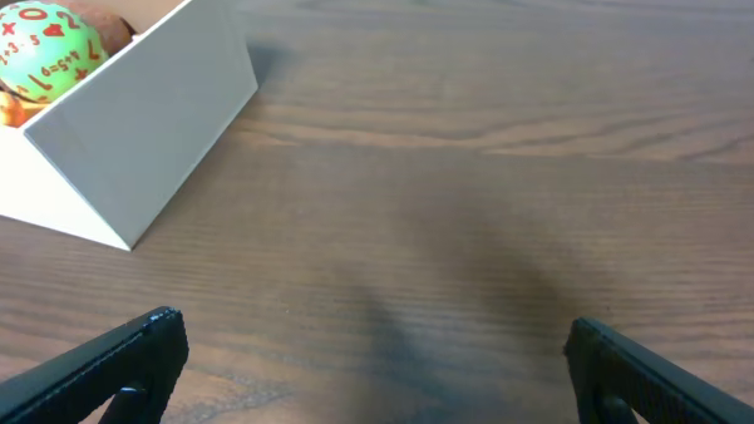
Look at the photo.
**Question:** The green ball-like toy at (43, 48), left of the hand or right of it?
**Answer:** Left

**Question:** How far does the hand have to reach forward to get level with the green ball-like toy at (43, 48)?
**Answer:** 192 mm

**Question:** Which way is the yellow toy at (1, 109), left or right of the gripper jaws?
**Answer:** Left

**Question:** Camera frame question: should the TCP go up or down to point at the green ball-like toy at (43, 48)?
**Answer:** Up

